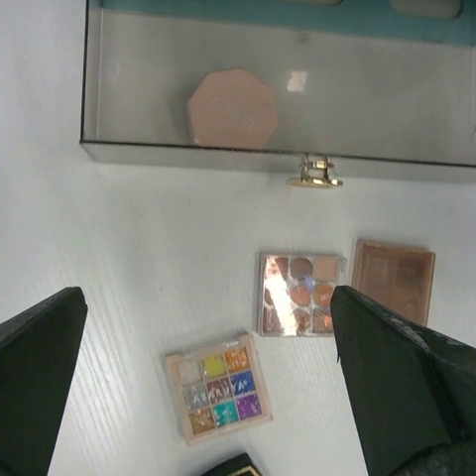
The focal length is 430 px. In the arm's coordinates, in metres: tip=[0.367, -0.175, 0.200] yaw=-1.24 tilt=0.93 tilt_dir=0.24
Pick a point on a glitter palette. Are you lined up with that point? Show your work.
Glitter palette: at (216, 374)
Where the gripper would land, going straight down: (179, 274)
Offset right in the image: about 0.029 m
Offset up in the image: about -0.079 m
Image right, in the arm's axes = (cos(yaw), sin(yaw)) = (cos(-1.24), sin(-1.24)) = (0.325, -0.946)
Image up, in the arm's axes = (-sin(yaw), cos(yaw)) = (0.946, 0.325)
Move = offset right * image right + offset up * image up = 0.029 * (0.325, -0.946) + (-0.079) * (0.946, 0.325) = (-0.065, -0.053) m
New position = tip + move = (0.367, -0.175) + (-0.065, -0.053) = (0.302, -0.228) m
Distance to move = sqrt((-0.065)^2 + (-0.053)^2) = 0.084 m
Lined up (within 0.02 m)? 0.084 >= 0.02, so no
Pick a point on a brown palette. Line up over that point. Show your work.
Brown palette: at (394, 268)
Where the gripper would land, going straight down: (179, 274)
Offset right in the image: about 0.179 m
Offset up in the image: about 0.003 m
Image right, in the arm's axes = (cos(yaw), sin(yaw)) = (cos(-1.24), sin(-1.24)) = (0.325, -0.946)
Image up, in the arm's axes = (-sin(yaw), cos(yaw)) = (0.946, 0.325)
Move = offset right * image right + offset up * image up = 0.179 * (0.325, -0.946) + 0.003 * (0.946, 0.325) = (0.061, -0.168) m
New position = tip + move = (0.367, -0.175) + (0.061, -0.168) = (0.428, -0.343) m
Distance to move = sqrt(0.061^2 + (-0.168)^2) = 0.179 m
Lined up already (within 0.02 m)? 0.179 >= 0.02, so no
